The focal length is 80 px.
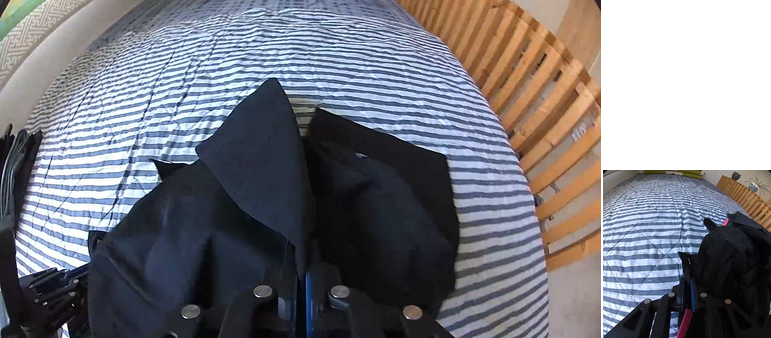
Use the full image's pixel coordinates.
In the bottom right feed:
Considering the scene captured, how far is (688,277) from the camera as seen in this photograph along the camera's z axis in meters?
0.12

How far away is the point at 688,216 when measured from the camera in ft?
0.70

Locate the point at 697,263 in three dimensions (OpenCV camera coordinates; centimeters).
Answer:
(1.9, 1.6, 13.5)

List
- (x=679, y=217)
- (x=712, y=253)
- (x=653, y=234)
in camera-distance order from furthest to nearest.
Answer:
(x=679, y=217) > (x=653, y=234) > (x=712, y=253)

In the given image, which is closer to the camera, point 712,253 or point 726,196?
point 712,253

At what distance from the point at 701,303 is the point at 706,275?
0.06 m

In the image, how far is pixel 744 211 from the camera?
0.52 m

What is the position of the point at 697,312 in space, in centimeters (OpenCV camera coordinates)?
(1.0, 5.6, 6.2)

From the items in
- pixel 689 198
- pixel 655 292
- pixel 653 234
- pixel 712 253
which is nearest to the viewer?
pixel 655 292

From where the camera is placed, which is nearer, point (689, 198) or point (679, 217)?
point (679, 217)

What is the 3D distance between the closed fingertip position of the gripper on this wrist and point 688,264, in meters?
0.03

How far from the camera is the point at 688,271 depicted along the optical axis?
0.13 meters

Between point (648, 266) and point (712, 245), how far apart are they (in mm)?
123

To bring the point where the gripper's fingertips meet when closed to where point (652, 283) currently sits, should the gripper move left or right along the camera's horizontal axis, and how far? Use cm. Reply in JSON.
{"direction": "left", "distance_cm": 5.8}

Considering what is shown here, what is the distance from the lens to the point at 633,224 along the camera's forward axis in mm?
160

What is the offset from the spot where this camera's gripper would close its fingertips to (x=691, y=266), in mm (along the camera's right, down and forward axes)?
(9, -21, 10)

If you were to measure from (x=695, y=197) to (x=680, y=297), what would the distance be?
1.307ft

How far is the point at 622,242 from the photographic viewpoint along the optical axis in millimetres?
133

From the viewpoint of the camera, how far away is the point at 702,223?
8.59 inches

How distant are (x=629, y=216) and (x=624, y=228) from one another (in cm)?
4.5

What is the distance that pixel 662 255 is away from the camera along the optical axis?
0.484ft

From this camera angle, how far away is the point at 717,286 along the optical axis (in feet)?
0.39

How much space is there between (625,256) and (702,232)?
0.621 feet

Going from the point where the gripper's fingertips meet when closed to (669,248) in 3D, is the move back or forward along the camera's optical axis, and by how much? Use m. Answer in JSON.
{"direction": "forward", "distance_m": 0.029}

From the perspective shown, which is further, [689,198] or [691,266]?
[689,198]

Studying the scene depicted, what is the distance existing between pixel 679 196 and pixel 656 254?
28.1 centimetres

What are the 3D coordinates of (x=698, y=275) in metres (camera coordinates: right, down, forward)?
(0.019, 0.036, 0.127)
